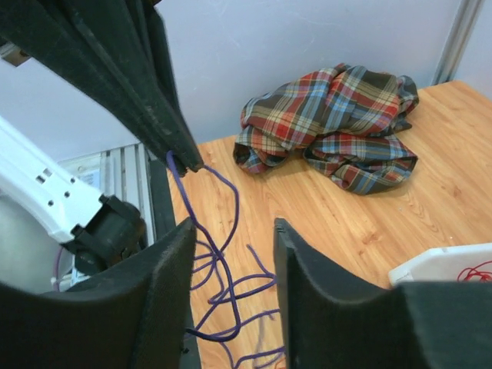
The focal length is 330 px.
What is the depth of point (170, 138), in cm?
12.9
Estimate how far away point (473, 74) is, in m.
0.733
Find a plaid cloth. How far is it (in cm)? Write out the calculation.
Pixel: (332, 115)
Opposite edges: (244, 107), (396, 137)
Apparent size = √((396 − 244)² + (137 − 107)²) = 155 px
Physical size ≈ 27.8 cm
Depth = focal length × physical size ÷ apparent size = 330 × 27.8 ÷ 155 = 59.2 cm
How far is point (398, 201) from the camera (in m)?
0.545
